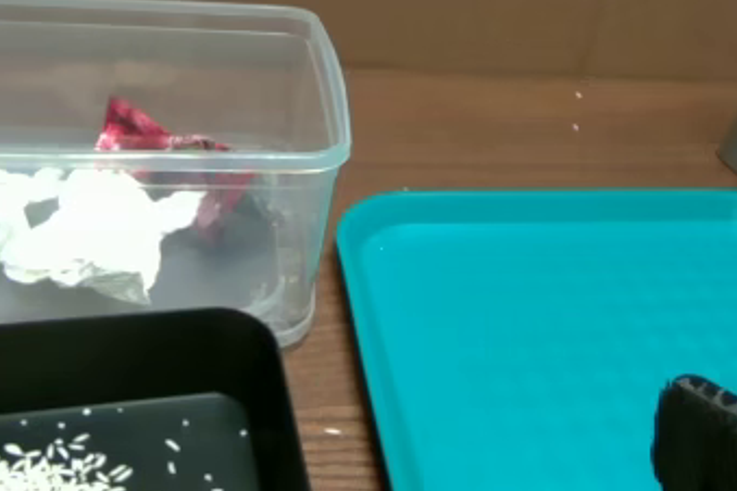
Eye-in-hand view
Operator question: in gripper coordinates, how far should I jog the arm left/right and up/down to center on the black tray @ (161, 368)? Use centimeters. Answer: 6.5cm to the left and 13.4cm down.
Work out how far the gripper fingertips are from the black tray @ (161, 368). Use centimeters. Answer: About 21.2cm.
